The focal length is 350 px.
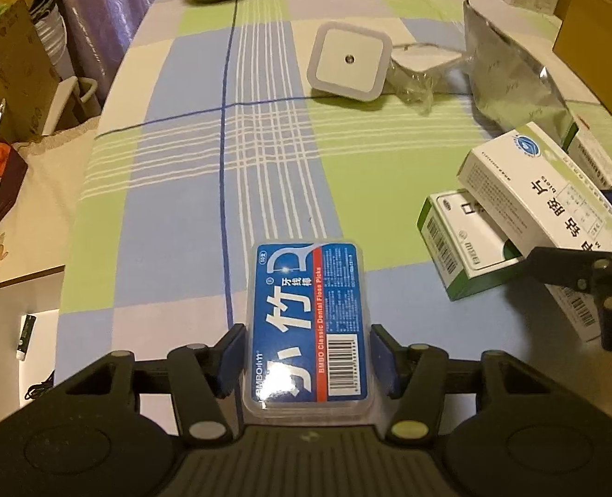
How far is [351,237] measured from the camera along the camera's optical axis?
213mm

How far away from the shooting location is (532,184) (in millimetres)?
153

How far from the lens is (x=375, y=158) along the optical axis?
0.25m

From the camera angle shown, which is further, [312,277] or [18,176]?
[18,176]

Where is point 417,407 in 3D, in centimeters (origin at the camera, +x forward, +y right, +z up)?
(6.8, 2.5, -3.5)

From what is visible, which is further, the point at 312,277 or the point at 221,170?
the point at 221,170

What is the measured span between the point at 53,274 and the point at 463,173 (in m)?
0.49

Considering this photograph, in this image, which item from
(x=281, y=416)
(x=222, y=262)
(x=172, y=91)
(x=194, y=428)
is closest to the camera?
(x=194, y=428)

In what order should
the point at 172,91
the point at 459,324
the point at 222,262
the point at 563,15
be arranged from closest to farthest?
the point at 459,324
the point at 222,262
the point at 172,91
the point at 563,15

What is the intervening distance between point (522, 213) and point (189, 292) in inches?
7.42

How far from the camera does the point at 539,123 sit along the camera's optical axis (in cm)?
19.7

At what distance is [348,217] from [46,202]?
68.3 cm

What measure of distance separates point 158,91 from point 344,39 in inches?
7.35

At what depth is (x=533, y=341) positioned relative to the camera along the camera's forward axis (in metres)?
0.17

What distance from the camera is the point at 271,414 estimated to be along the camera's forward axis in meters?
0.13

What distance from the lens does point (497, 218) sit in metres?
0.17

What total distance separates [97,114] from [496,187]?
1.58 m

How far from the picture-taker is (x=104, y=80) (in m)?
1.31

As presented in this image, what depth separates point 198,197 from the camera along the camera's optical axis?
231 mm

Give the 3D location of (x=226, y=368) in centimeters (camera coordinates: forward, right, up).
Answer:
(11.1, -2.7, -4.1)

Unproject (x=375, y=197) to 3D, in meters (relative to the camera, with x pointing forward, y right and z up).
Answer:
(0.228, 0.046, 0.035)

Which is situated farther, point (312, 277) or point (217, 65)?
point (217, 65)

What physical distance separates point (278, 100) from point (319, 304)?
0.674 ft
